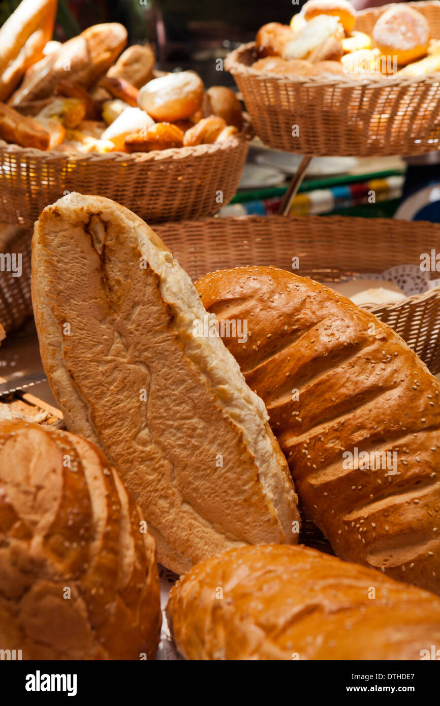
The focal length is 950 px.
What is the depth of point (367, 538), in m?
1.03
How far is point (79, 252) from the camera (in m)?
1.05
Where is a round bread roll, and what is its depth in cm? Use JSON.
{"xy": [172, 97], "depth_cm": 143.3}
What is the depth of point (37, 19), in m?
1.45
